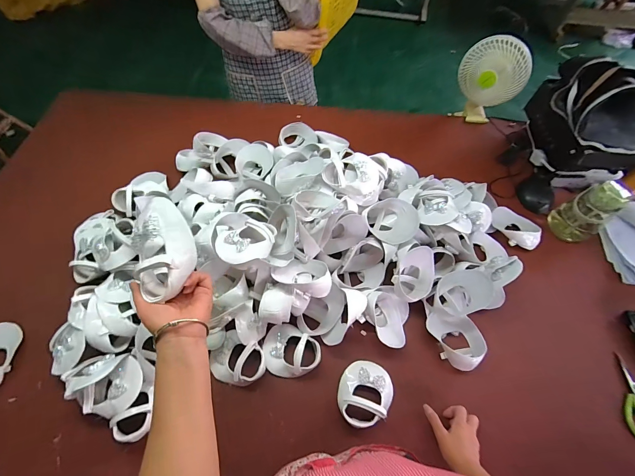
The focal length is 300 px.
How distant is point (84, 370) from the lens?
24.91 inches

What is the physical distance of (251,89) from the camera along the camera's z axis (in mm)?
1196

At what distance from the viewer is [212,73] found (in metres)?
1.898

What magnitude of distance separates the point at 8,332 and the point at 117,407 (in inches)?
14.73

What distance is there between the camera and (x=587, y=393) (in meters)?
0.698

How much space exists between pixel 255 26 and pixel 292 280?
854 millimetres

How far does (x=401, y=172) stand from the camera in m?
0.871

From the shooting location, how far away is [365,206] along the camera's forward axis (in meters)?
0.798

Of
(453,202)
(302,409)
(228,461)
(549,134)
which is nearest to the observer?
(228,461)

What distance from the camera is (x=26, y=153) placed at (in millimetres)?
1000

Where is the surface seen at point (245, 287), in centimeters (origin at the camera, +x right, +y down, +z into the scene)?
(-17.4, 12.0, 71.6)

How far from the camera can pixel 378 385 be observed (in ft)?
2.213

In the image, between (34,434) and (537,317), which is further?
(537,317)

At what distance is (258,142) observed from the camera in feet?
3.234

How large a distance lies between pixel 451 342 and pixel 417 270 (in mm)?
200

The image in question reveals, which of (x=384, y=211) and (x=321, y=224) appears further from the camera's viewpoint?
(x=384, y=211)

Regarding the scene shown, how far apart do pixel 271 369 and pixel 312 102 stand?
1.081 meters

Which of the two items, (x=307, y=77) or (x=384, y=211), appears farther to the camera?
(x=307, y=77)

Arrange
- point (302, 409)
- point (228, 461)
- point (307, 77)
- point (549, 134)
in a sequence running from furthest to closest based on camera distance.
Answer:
1. point (307, 77)
2. point (549, 134)
3. point (302, 409)
4. point (228, 461)

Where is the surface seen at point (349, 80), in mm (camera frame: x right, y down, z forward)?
(252, -1224, 2318)

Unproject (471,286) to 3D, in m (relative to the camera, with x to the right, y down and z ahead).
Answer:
(0.385, 0.121, 0.745)

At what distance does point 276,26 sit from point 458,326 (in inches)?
42.39

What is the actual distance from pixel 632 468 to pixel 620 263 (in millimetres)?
531
